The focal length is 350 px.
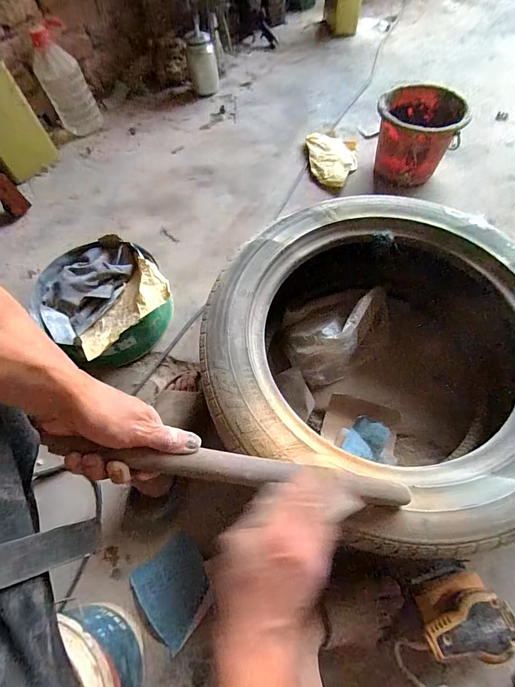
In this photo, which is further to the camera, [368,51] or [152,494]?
[368,51]

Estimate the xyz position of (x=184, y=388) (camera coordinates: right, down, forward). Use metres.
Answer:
(-0.139, 0.085, 0.660)

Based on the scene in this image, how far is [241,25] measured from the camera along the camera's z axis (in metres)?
1.330

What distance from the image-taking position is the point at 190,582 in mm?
565

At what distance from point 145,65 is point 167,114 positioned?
26.1 centimetres

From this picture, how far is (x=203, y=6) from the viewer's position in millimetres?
1082

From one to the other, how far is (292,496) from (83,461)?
0.198 m

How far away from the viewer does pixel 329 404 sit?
2.212 feet

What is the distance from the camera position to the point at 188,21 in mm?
1140

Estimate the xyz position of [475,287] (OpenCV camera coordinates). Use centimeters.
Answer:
(39.0, -10.0, 61.9)

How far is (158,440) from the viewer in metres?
0.319

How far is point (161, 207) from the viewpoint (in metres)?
0.947

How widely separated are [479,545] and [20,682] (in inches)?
17.95

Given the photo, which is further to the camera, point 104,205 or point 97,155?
point 97,155

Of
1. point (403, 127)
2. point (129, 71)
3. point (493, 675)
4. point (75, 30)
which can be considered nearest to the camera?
point (493, 675)

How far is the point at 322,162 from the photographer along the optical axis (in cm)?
97.3

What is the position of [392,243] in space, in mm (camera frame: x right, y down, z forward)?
(249, -184, 640)

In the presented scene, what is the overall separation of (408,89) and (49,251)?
1.000m

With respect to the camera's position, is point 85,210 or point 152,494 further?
point 85,210

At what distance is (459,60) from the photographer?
3.971 feet

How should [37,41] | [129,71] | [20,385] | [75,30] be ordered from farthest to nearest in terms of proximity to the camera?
[129,71]
[75,30]
[37,41]
[20,385]

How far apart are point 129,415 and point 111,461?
5.2 cm

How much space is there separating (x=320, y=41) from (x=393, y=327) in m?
1.202
